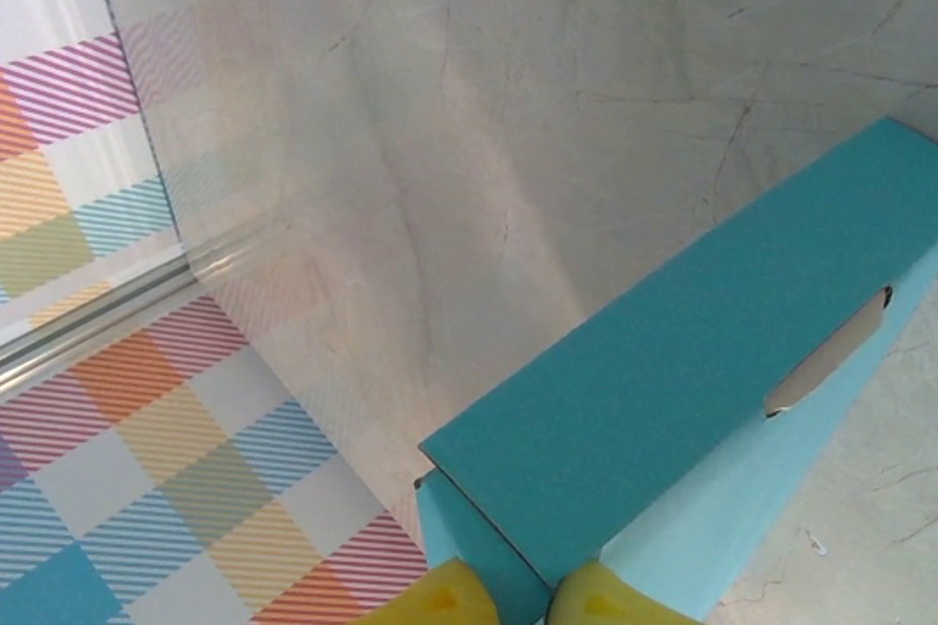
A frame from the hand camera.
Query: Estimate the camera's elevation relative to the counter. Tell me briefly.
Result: The camera is at 6.1 inches.
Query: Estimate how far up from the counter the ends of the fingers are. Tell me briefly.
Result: The tips are 5.1 inches up.
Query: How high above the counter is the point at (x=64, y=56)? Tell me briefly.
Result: Its height is 1.3 inches.
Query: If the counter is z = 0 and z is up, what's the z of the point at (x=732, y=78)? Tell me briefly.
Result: Its height is 0.0 inches.
